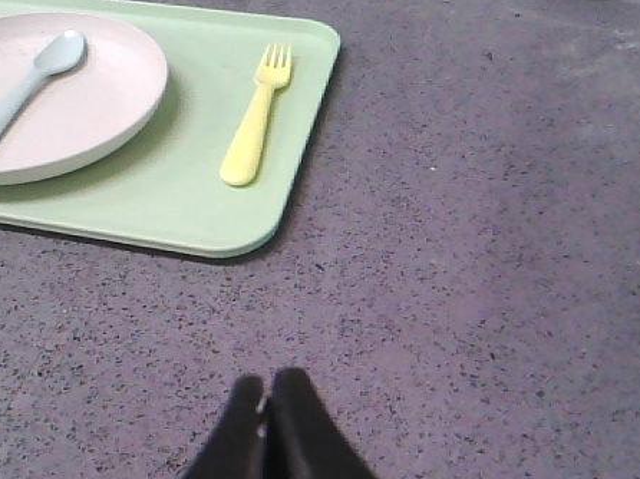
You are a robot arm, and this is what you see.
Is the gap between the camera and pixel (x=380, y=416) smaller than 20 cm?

No

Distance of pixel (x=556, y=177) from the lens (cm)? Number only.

44.6

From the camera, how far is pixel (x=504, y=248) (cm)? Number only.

40.0

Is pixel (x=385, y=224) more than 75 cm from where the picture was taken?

No

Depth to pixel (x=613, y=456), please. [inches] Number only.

12.2

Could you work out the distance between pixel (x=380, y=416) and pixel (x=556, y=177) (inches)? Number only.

8.2

